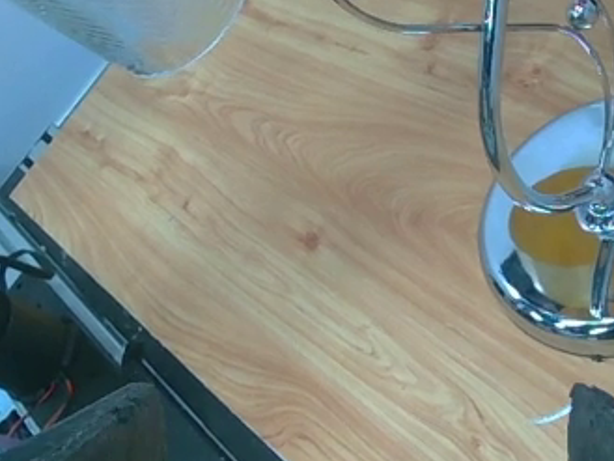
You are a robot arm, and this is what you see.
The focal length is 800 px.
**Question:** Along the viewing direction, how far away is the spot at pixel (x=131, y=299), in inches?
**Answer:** 23.7in

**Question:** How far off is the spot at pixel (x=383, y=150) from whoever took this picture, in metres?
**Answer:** 0.534m

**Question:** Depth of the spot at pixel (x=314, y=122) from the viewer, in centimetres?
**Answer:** 58.5cm

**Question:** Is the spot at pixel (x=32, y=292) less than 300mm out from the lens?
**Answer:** nope

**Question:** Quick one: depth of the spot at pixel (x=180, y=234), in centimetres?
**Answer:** 60.9cm

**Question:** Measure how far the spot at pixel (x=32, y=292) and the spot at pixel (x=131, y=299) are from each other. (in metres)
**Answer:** 0.106m

